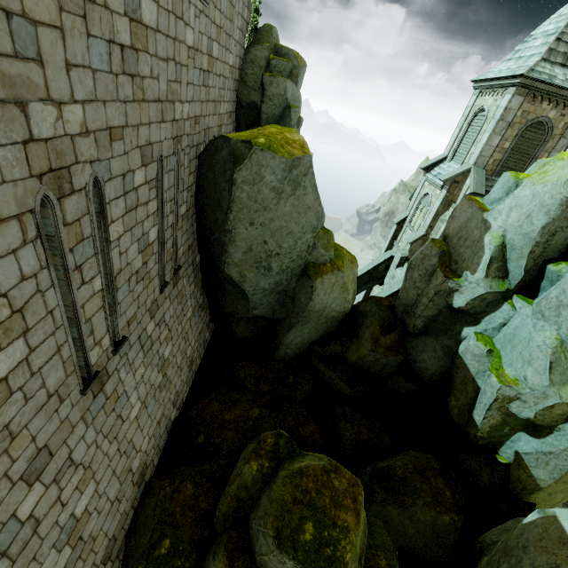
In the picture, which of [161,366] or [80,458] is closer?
[80,458]

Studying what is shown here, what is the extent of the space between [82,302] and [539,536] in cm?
892

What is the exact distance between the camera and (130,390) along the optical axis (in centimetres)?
680

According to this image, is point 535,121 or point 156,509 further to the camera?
point 535,121

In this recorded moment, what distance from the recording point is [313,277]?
9.63 m

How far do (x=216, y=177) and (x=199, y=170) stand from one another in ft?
3.75

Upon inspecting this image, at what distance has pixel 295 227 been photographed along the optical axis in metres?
8.66

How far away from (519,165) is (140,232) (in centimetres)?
2328

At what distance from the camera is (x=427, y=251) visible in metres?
10.3

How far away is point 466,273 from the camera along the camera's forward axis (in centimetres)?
928

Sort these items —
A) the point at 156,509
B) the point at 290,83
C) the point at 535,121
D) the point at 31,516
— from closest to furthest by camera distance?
the point at 31,516 → the point at 156,509 → the point at 290,83 → the point at 535,121

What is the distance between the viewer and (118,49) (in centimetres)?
405

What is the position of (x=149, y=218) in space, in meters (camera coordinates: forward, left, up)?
(6.24, 2.96, 1.43)

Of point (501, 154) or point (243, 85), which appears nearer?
point (243, 85)

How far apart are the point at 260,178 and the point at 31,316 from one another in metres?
5.44

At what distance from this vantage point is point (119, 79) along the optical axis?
422cm

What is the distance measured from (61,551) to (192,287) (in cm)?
711

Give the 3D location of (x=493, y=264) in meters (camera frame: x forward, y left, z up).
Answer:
(8.76, -6.47, 0.62)

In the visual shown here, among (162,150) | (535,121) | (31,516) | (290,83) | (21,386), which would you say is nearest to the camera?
(21,386)

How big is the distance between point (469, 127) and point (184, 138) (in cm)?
2198

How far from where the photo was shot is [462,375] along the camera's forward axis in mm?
9711

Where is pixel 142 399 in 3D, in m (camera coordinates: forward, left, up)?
(7.41, 3.69, -3.02)

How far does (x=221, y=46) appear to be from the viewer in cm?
825
